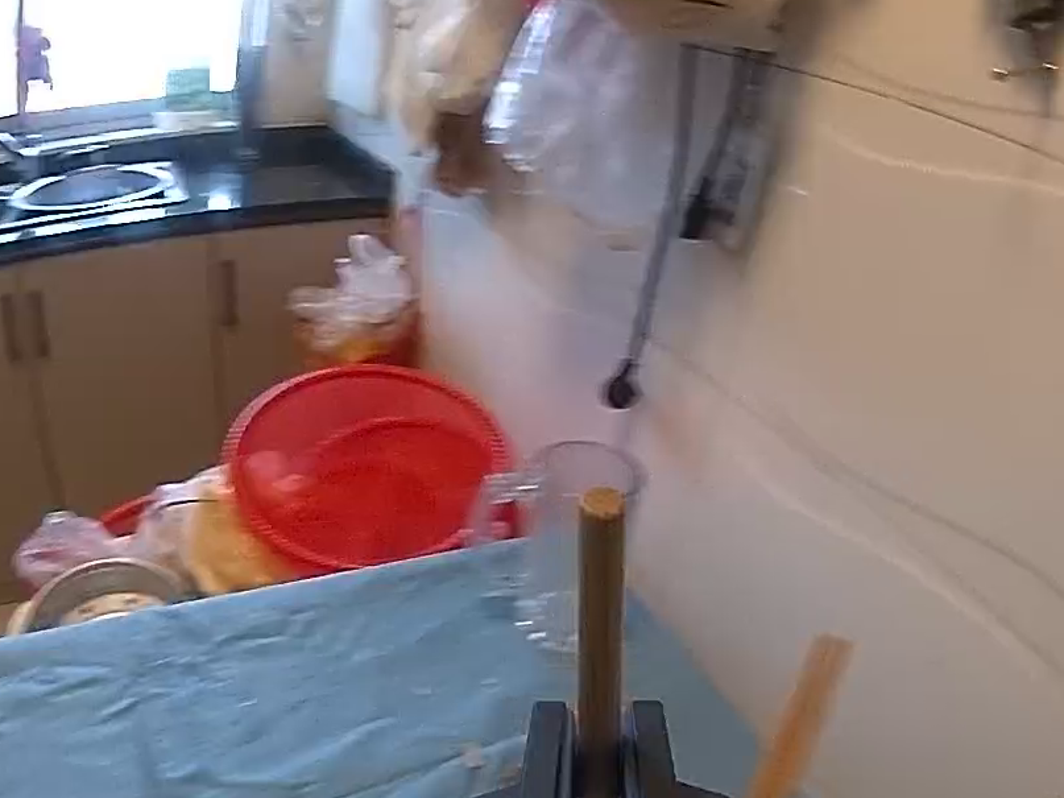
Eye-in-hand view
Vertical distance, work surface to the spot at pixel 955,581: 14.9 centimetres
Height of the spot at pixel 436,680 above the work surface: 0.0 centimetres
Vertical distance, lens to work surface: 45.1 centimetres
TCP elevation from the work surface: 34.9 centimetres
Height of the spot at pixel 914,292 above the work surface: 32.0 centimetres
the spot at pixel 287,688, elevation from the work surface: 0.0 centimetres
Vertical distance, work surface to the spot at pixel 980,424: 26.1 centimetres
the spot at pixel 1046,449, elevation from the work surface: 27.4 centimetres
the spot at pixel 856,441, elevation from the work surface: 19.1 centimetres
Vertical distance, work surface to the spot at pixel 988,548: 18.8 centimetres
